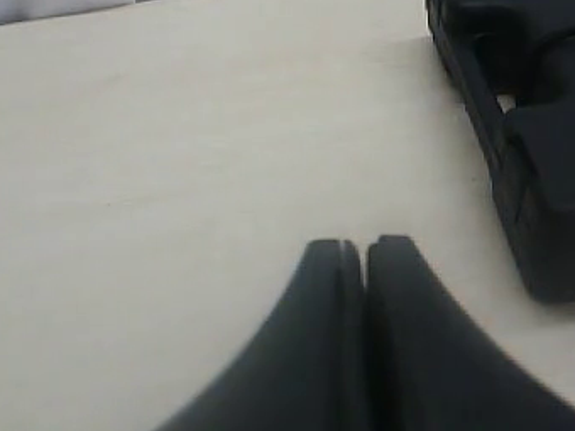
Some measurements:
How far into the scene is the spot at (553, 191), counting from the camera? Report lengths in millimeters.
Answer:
Maybe 336mm.
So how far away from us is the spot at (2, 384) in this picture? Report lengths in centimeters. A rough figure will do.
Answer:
37cm.
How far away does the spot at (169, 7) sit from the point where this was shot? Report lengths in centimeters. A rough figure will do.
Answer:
65cm.
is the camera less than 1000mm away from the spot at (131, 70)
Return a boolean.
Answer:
true
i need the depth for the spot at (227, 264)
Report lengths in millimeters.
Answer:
I'd say 409mm.
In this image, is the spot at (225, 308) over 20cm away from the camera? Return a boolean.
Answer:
true
